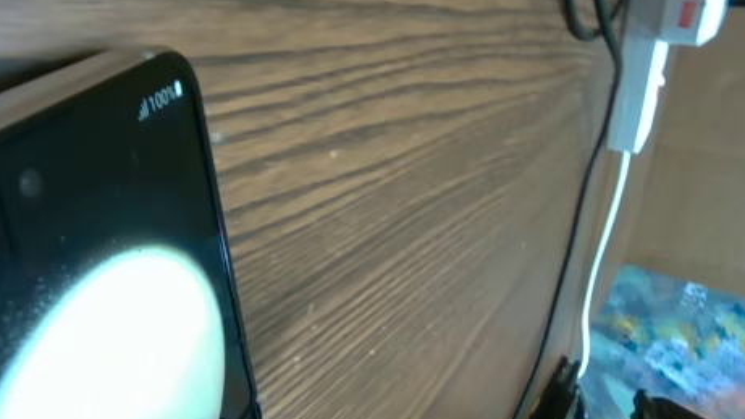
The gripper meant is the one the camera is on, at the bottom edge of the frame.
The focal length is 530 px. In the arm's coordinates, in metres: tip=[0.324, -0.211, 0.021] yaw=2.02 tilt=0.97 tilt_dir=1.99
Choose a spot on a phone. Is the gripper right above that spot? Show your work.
Phone: pixel (63, 400)
Spot straight below the gripper: (253, 347)
Error right in the picture ≈ -0.038 m
Error up in the picture ≈ 0.018 m, after correcting for the viewing angle (in raw pixels, the point is below the landing spot)
Picture right, in the arm's axes = (cos(yaw), sin(yaw)) = (cos(2.02), sin(2.02)) = (-0.434, 0.901)
Picture up, in the arm's axes = (-sin(yaw), cos(yaw)) = (-0.901, -0.434)
Move = error right × picture right + error up × picture up = -0.038 × (-0.434, 0.901) + 0.018 × (-0.901, -0.434) = (0.000, -0.042) m
Goal = tip + move = (0.324, -0.211) + (0.000, -0.042) = (0.324, -0.253) m
Length of the move = √(0.000² + (-0.042)²) = 0.042 m
Lined up (within 0.02 m)? 0.042 ≥ 0.02, so no
